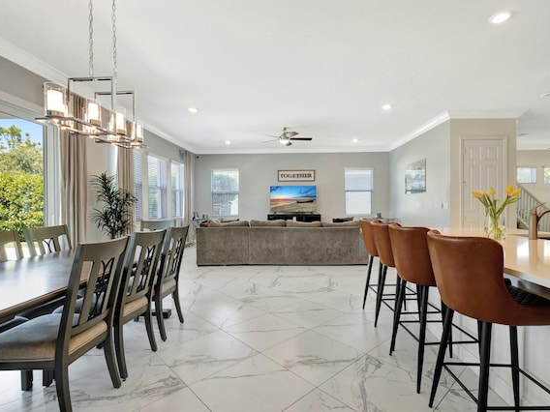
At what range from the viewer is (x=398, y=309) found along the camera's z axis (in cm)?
214

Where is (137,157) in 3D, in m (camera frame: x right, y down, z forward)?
(-2.76, -0.98, 5.97)

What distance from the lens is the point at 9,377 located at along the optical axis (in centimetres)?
205

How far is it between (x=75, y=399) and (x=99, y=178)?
11.5 feet

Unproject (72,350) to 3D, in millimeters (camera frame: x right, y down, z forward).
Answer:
(-1044, 748, 1550)

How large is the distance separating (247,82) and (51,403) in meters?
3.68

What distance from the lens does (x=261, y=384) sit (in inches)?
74.6

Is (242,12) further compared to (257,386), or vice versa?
(242,12)

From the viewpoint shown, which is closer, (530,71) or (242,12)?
(242,12)

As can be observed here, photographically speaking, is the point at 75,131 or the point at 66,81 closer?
the point at 75,131

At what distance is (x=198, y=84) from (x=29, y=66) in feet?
5.94

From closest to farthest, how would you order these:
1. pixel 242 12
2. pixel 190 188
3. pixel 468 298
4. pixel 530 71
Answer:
pixel 468 298 < pixel 242 12 < pixel 530 71 < pixel 190 188

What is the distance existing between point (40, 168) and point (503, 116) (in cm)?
736

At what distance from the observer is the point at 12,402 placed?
1.78 metres

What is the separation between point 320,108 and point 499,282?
14.4ft

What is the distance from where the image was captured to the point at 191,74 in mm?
3715

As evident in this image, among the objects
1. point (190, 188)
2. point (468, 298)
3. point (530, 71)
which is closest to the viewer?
point (468, 298)

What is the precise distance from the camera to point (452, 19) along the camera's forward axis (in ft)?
8.15

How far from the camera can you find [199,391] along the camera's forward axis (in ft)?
6.05

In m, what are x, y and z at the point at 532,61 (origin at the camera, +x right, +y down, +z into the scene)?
(2.97, -1.67, 3.20)

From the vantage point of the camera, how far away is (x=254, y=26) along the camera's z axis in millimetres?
2664

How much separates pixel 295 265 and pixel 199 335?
2.94 meters

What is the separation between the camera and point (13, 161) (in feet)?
11.3
